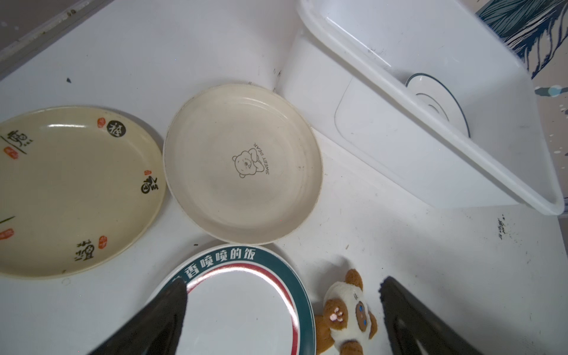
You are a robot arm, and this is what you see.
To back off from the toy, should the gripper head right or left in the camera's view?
left
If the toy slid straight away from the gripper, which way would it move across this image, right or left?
right
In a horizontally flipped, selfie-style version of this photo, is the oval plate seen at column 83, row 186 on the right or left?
right
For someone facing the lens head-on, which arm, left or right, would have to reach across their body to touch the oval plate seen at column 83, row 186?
left
